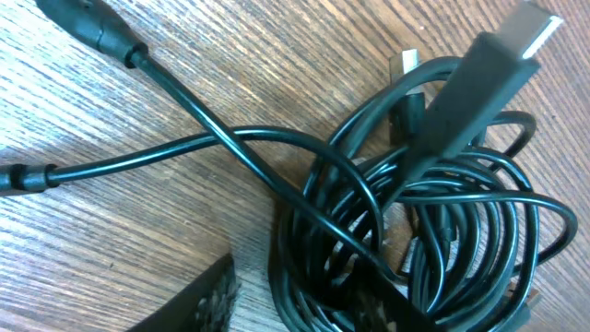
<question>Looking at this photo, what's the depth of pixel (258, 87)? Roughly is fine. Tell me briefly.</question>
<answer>Roughly 8cm from the viewpoint.</answer>
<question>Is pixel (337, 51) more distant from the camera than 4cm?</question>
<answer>Yes.</answer>
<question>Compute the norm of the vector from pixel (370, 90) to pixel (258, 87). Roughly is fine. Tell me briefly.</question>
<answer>Just about 3cm.</answer>
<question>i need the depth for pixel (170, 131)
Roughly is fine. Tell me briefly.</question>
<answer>It's 8cm away.</answer>
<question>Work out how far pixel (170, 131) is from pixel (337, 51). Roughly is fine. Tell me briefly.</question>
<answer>Estimated: 5cm.</answer>
